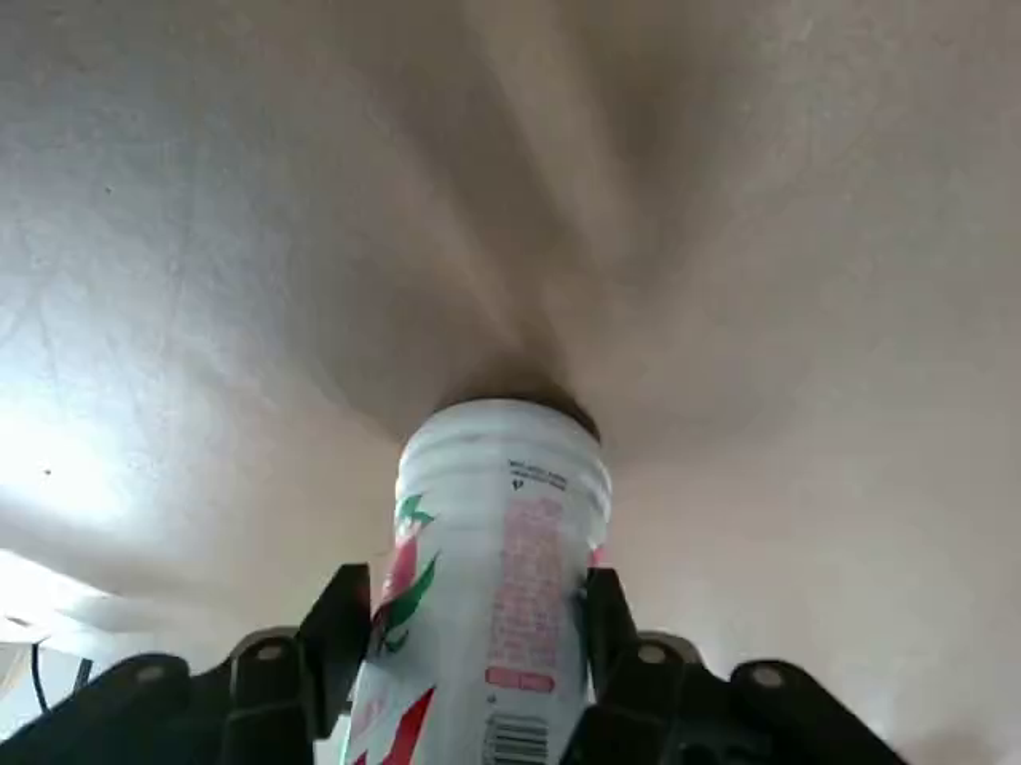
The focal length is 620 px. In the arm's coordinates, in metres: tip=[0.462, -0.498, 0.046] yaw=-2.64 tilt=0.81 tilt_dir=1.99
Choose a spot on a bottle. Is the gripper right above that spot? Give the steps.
Bottle: at (473, 676)
Spot straight below the gripper: (502, 419)
Gap right in the image ≈ 0.004 m
Gap up in the image ≈ 0.026 m (as if seen from straight overhead; perspective puts the point's pixel below the landing spot)
Image right, in the arm's axes = (cos(yaw), sin(yaw)) = (cos(-2.64), sin(-2.64)) = (-0.877, -0.481)
Image up, in the arm's axes = (-sin(yaw), cos(yaw)) = (0.481, -0.877)
Move = gap right × image right + gap up × image up = 0.004 × (-0.877, -0.481) + 0.026 × (0.481, -0.877) = (0.009, -0.025) m
Target = tip + move = (0.462, -0.498) + (0.009, -0.025) = (0.471, -0.523) m
Distance to move = √(0.009² + (-0.025)²) = 0.027 m
Lined up (within 0.02 m)? 0.027 ≥ 0.02, so no
